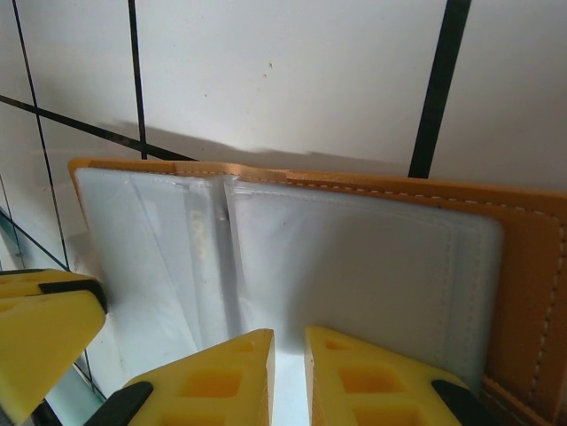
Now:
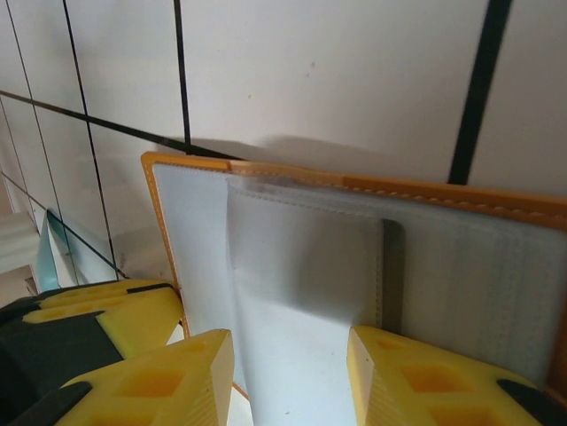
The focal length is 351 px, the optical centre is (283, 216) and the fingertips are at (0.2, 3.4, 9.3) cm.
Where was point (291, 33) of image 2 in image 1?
[247, 30]
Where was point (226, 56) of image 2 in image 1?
[181, 51]
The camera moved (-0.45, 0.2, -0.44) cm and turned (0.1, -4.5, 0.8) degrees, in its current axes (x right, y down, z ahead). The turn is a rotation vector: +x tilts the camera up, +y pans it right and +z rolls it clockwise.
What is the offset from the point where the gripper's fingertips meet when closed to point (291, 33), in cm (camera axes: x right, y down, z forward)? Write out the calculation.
Match in image 1: (247, 30)
Lens distortion: small
Corrected for the turn = (247, 30) rotated by (-0.1, 4.5, -0.8) degrees = (272, 32)
Shift in x = 272 - 291 = -19 px
Pixels from centre = 272 - 283 = -11 px
Depth = (focal length * move right - pixels from centre * move ahead) / shift = (351 * (-0.45) - (-11) * (-0.44)) / (-19) = (-157.95 - 4.84) / (-19) = -162.79 / (-19) = 8.6 cm
Right of the camera = (x - centre x) * depth / focal length = (291 - 283) * 8.6 / 351 = 0.2 cm
Down from the camera = (y - centre y) * depth / focal length = (33 - 216) * 8.6 / 351 = -4.5 cm
From the fingertips = (right, down, depth) - fingertips = (0.2, -4.5, 8.6) - (0.2, 3.4, 9.3) = (0.0, -7.9, -0.7) cm
Would closing now pinch that exact spot? no
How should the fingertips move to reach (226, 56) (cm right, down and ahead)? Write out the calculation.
Match in image 1: (181, 51)
Lens distortion: small
Corrected for the turn = (181, 51) rotated by (-0.1, 4.5, -0.8) degrees = (208, 56)
Shift in x = 208 - 226 = -18 px
Pixels from centre = 208 - 283 = -75 px
Depth = (focal length * move right - pixels from centre * move ahead) / shift = (351 * (-0.45) - (-75) * (-0.44)) / (-18) = (-157.95 - 33) / (-18) = -190.95 / (-18) = 10.6 cm
Right of the camera = (x - centre x) * depth / focal length = (226 - 283) * 10.6 / 351 = -1.7 cm
Down from the camera = (y - centre y) * depth / focal length = (56 - 216) * 10.6 / 351 = -4.8 cm
From the fingertips = (right, down, depth) - fingertips = (-1.7, -4.8, 10.6) - (0.2, 3.4, 9.3) = (-1.9, -8.2, 1.3) cm
Would closing now pinch that exact spot? no
